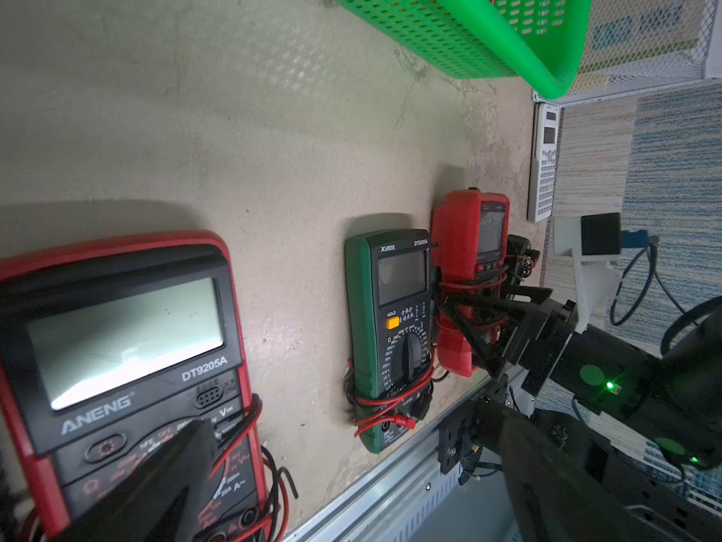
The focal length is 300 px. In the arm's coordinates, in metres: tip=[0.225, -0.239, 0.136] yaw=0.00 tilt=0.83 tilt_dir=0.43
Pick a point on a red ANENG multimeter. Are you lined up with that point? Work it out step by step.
Red ANENG multimeter: at (107, 324)
Where the gripper would land, going straight down: (243, 349)
Gap right in the picture: about -0.051 m
Gap up in the picture: about 0.026 m
Picture right, in the arm's axes = (cos(yaw), sin(yaw)) = (cos(0.00), sin(0.00)) = (1.000, 0.000)
Picture up, in the arm's axes = (-sin(yaw), cos(yaw)) = (0.000, 1.000)
Move = gap right * picture right + gap up * picture up = -0.051 * (1.000, 0.000) + 0.026 * (0.000, 1.000) = (-0.051, 0.026) m
New position = tip + move = (0.225, -0.239) + (-0.051, 0.026) = (0.174, -0.213) m
Length of the move = sqrt((-0.051)^2 + 0.026^2) = 0.057 m
Lined up (within 0.02 m)? 0.057 >= 0.02, so no
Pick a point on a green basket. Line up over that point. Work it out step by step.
Green basket: at (483, 23)
Where the gripper would land, going straight down: (243, 349)
Gap right in the picture: about 0.102 m
Gap up in the picture: about 0.152 m
Picture right, in the arm's axes = (cos(yaw), sin(yaw)) = (cos(0.00), sin(0.00)) = (1.000, 0.000)
Picture up, in the arm's axes = (-sin(yaw), cos(yaw)) = (0.000, 1.000)
Move = gap right * picture right + gap up * picture up = 0.102 * (1.000, 0.000) + 0.152 * (0.000, 1.000) = (0.102, 0.152) m
New position = tip + move = (0.225, -0.239) + (0.102, 0.152) = (0.327, -0.087) m
Length of the move = sqrt(0.102^2 + 0.152^2) = 0.183 m
Lined up before moving (within 0.02 m)? 0.183 >= 0.02, so no
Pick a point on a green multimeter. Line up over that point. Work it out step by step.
Green multimeter: at (390, 277)
Where the gripper would land, going straight down: (243, 349)
Gap right in the picture: about 0.117 m
Gap up in the picture: about 0.018 m
Picture right, in the arm's axes = (cos(yaw), sin(yaw)) = (cos(0.00), sin(0.00)) = (1.000, 0.000)
Picture up, in the arm's axes = (-sin(yaw), cos(yaw)) = (0.000, 1.000)
Move = gap right * picture right + gap up * picture up = 0.117 * (1.000, 0.000) + 0.018 * (0.000, 1.000) = (0.117, 0.018) m
New position = tip + move = (0.225, -0.239) + (0.117, 0.018) = (0.342, -0.221) m
Length of the move = sqrt(0.117^2 + 0.018^2) = 0.118 m
Lined up before moving (within 0.02 m)? 0.118 >= 0.02, so no
